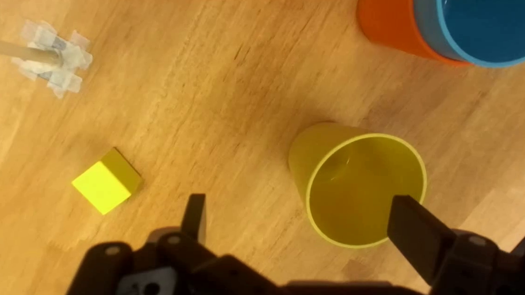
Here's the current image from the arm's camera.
**Question:** To touch the yellow cup at <356, 167> and then the small yellow block at <107, 184>, should the gripper travel to the right or left?
**Answer:** left

**Question:** In a y-up frame laid over the photo, is the y component of the offset vector from the blue cup at <475, 27> toward the yellow cup at <356, 167> positive or negative?
**Answer:** negative

**Question:** Suppose the picture is rotated 270 degrees clockwise. Is the small yellow block at <107, 184> then in the bottom or top half?
**Answer:** bottom

**Question:** The orange cup at <385, 12> never gets reached by a sideways scan starting at the image centre if the scan goes which way, right or left?
**Answer:** left

**Question:** If this photo were mirrored left-to-right, would the yellow cup at <356, 167> then appear to the right of the blue cup at <475, 27>?
**Answer:** yes

